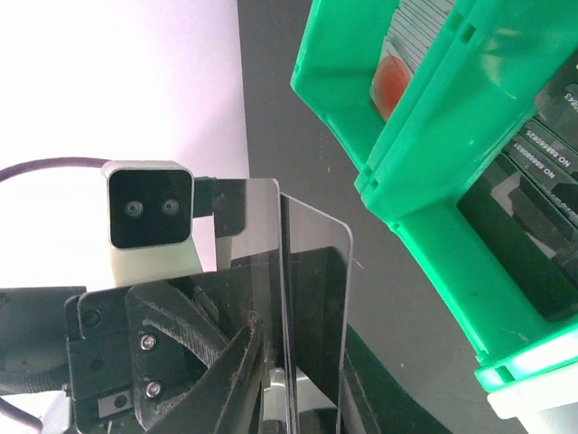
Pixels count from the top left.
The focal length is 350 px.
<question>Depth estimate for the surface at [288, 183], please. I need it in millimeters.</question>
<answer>Roughly 503 millimeters from the viewpoint.</answer>
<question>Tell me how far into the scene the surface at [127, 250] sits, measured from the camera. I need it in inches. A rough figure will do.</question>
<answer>Looks like 7 inches.</answer>
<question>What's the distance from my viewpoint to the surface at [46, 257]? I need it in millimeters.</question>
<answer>That's 609 millimeters.</answer>
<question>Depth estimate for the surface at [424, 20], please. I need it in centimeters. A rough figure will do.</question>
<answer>Close to 23 centimeters.</answer>
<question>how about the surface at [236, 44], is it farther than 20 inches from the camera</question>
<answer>yes</answer>
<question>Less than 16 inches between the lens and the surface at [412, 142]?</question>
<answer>yes</answer>
